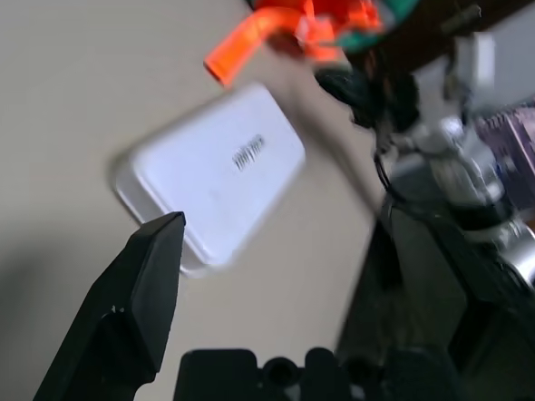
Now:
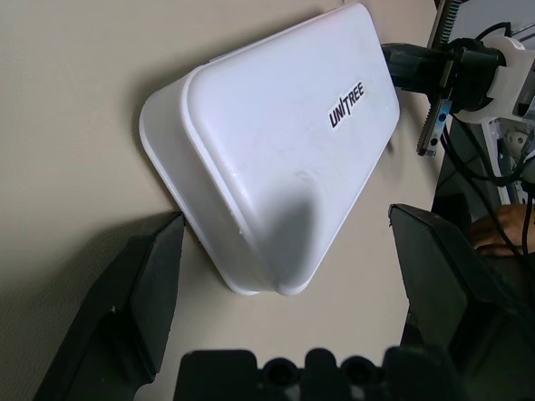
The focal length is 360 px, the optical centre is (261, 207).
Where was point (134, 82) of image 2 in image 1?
[105, 154]
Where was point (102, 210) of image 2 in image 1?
[86, 223]
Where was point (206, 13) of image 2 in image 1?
[151, 111]
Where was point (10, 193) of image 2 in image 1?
[36, 212]
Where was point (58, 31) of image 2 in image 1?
[61, 131]
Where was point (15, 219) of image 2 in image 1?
[39, 225]
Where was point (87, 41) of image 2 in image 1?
[77, 134]
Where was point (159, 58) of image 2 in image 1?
[120, 140]
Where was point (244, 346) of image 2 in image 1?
[188, 318]
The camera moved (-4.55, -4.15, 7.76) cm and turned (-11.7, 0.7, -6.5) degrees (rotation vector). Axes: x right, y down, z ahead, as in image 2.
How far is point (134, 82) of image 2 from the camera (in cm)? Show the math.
In image 1: (105, 154)
Lens distortion: small
Corrected for the turn = (105, 154) rotated by (11.7, -0.7, 6.5) degrees = (102, 56)
Parallax in x = 102 − 134 = -32 px
Pixels from centre = 102 − 261 = -159 px
Depth = (focal length × move right − pixels from centre × move ahead) / parallax = (360 × (-4.55) − (-159) × 7.76) / (-32) = (-1638 − (-1233.84)) / (-32) = -404.16 / (-32) = 12.6 cm
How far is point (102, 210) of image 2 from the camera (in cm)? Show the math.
In image 1: (86, 223)
Lens distortion: small
Corrected for the turn = (86, 223) rotated by (11.7, -0.7, 6.5) degrees = (81, 128)
Parallax in y = 128 − 210 = -82 px
Pixels from centre = 128 − 207 = -79 px
Depth = (focal length × move down − pixels from centre × move ahead) / parallax = (360 × (-4.15) − (-79) × 7.76) / (-82) = (-1494 − (-613.04)) / (-82) = -880.96 / (-82) = 10.7 cm
